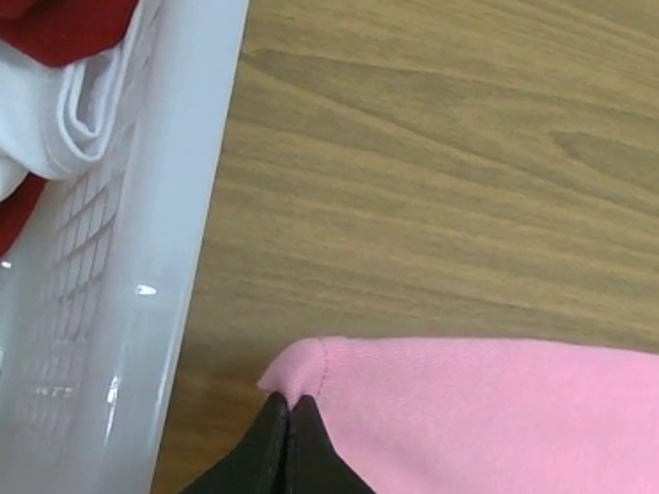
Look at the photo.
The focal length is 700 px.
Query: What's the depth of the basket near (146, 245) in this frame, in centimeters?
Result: The camera is 11.6 cm from the basket near (146, 245).
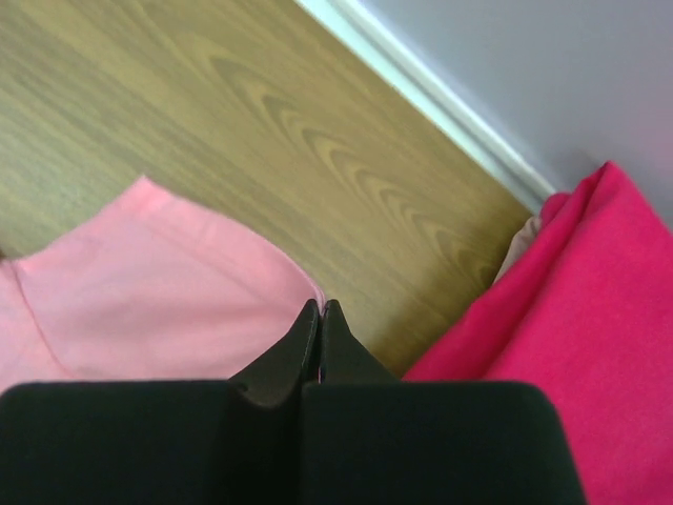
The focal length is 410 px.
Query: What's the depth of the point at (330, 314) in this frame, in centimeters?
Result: The camera is 13.4 cm from the point at (330, 314).
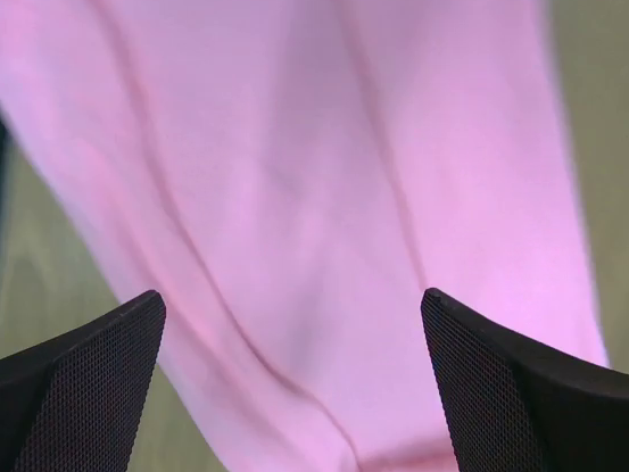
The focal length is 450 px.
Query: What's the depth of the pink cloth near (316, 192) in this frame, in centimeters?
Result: The camera is 24.7 cm from the pink cloth near (316, 192).
